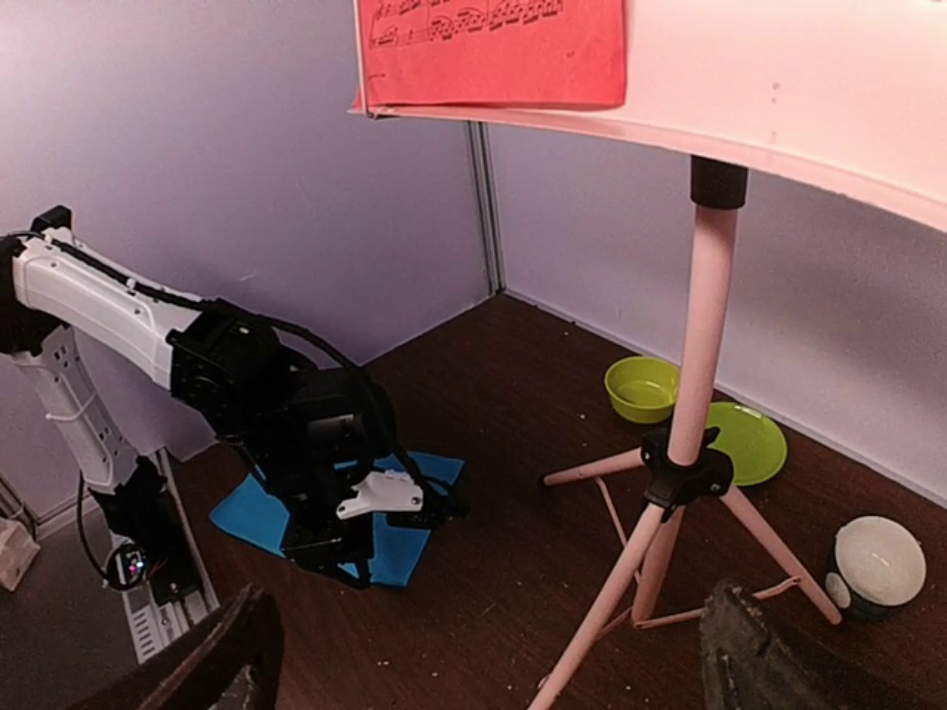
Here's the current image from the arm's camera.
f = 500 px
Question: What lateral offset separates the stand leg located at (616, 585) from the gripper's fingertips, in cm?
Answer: 7.9 right

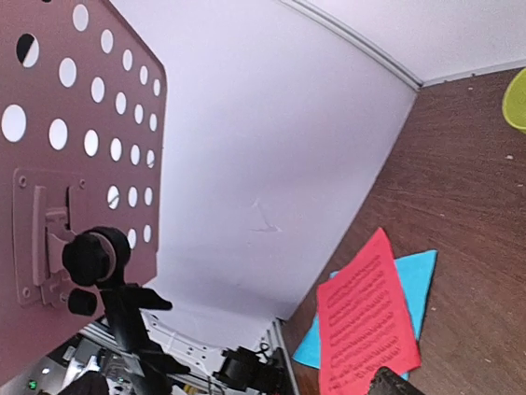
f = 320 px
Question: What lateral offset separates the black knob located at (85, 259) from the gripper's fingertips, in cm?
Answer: 8.5 left

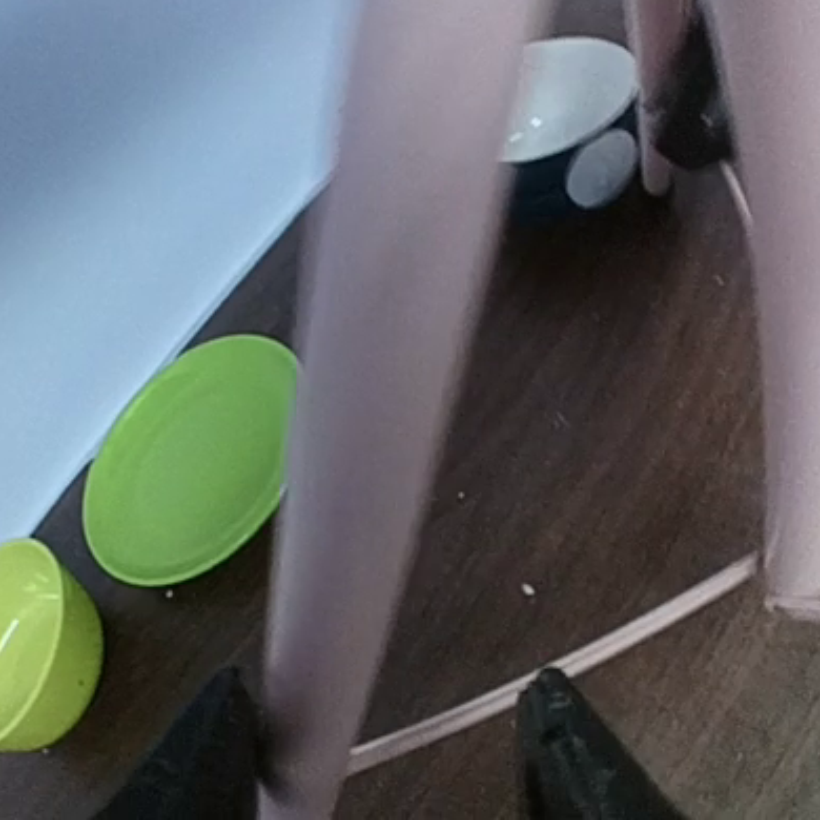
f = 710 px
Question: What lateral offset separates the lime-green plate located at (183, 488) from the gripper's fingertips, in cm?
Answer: 10.8 left

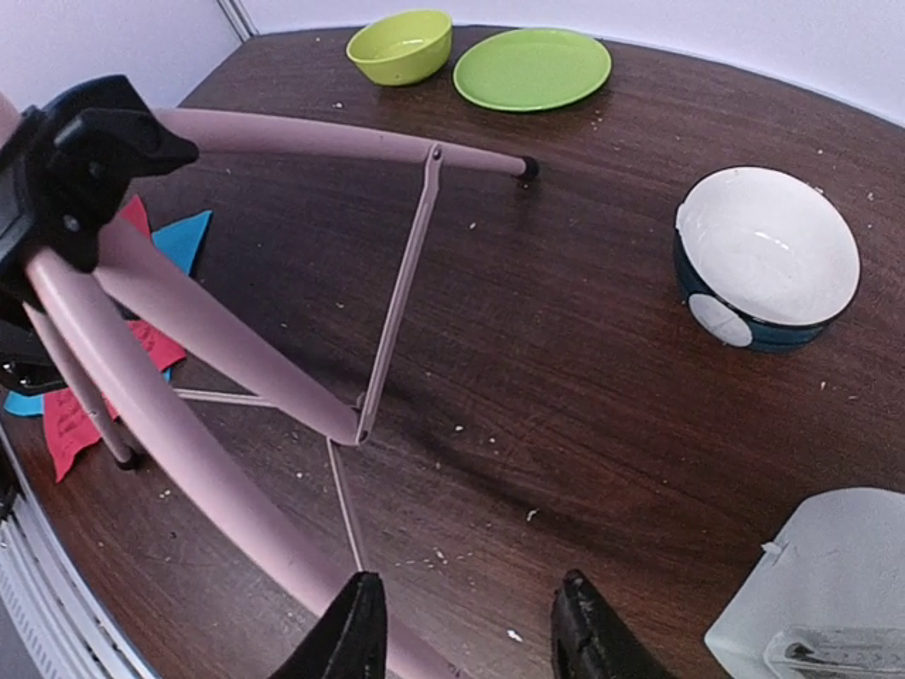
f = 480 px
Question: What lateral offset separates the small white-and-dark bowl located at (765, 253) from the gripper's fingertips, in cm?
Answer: 19.4 right

